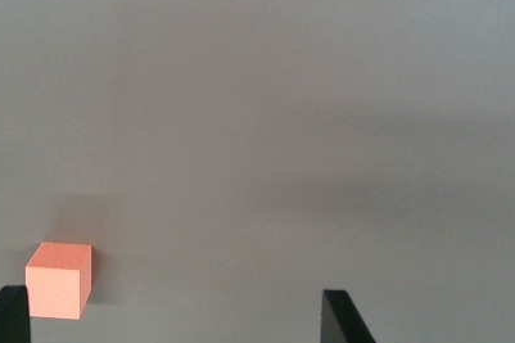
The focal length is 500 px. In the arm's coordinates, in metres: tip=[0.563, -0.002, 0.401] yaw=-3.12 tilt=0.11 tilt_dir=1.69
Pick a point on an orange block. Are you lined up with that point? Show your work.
Orange block: pixel (59, 269)
Spot straight below the gripper: (195, 90)
Gap right in the image: about -0.154 m
Gap up in the image: about -0.191 m
Image right, in the arm's axes = (cos(yaw), sin(yaw)) = (cos(-3.12), sin(-3.12)) = (-1.000, -0.022)
Image up, in the arm's axes = (-sin(yaw), cos(yaw)) = (0.022, -1.000)
Move = gap right * image right + gap up * image up = -0.154 * (-1.000, -0.022) + (-0.191) * (0.022, -1.000) = (0.150, 0.194) m
Target = tip + move = (0.563, -0.002) + (0.150, 0.194) = (0.713, 0.192) m
Length of the move = sqrt(0.150^2 + 0.194^2) = 0.245 m
Lined up (within 0.02 m)? 0.245 >= 0.02, so no
